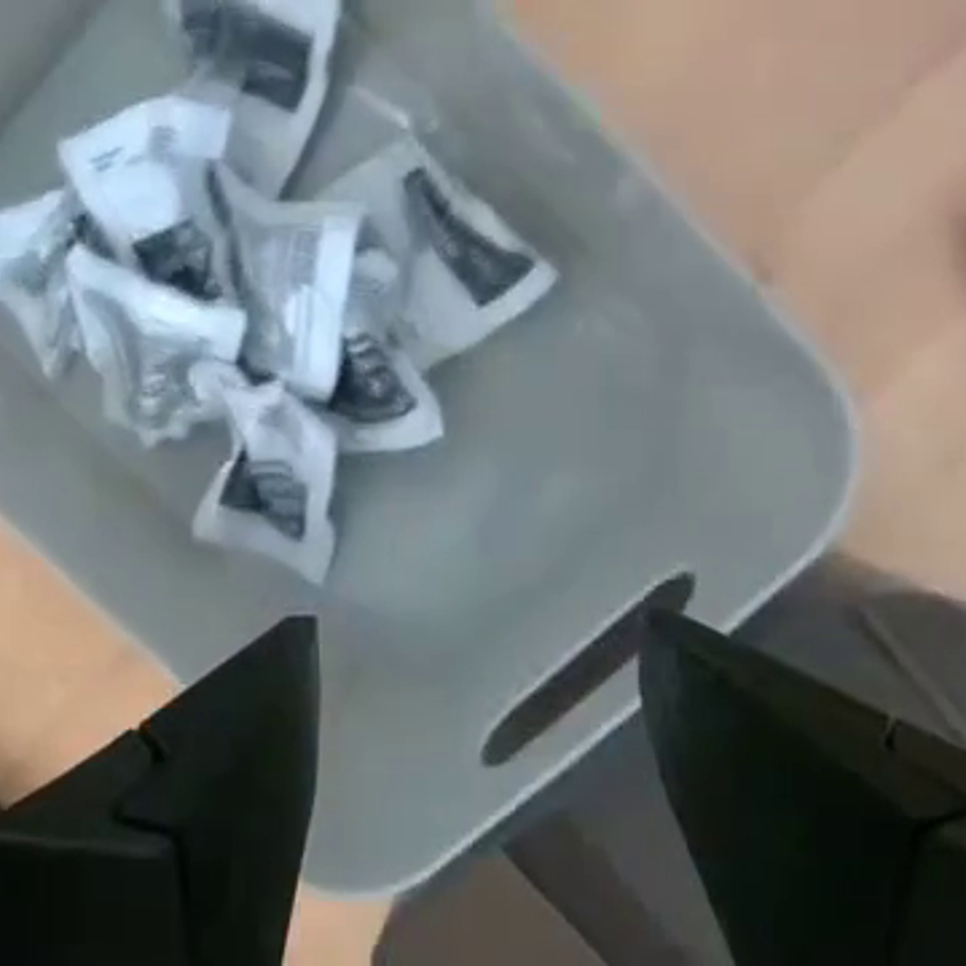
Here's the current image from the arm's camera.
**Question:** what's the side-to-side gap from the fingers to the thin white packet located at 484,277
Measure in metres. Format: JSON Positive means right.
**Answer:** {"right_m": 0.011}

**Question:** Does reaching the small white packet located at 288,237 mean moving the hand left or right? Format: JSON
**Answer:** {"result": "left"}

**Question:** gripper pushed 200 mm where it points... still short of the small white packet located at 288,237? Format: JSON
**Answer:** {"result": false}

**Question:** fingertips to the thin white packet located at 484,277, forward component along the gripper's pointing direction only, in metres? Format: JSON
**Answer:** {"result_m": 0.117}

